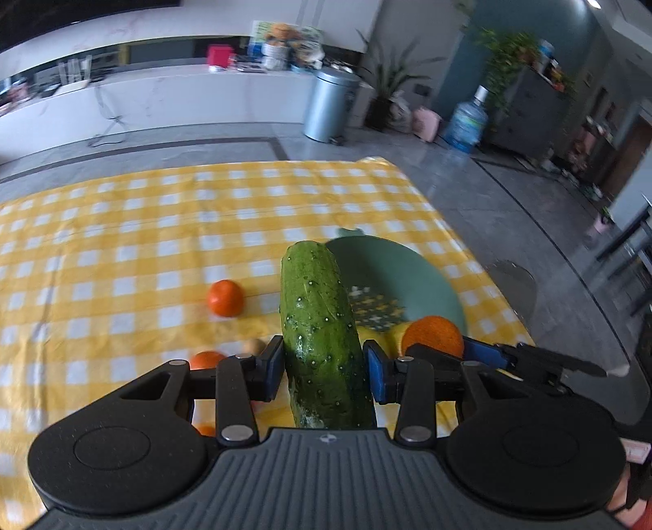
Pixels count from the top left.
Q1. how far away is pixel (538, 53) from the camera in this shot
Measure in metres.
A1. 1.7

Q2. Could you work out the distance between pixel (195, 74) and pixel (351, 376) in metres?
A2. 1.7

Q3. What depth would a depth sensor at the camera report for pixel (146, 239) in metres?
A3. 0.4

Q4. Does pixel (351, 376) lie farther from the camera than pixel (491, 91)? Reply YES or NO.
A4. NO

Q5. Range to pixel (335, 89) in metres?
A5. 1.4

